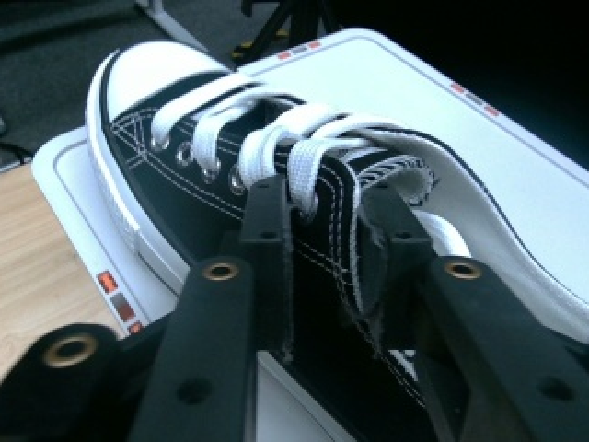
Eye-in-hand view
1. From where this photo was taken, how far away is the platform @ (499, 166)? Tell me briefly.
The platform @ (499, 166) has a depth from the camera of 0.226 m.
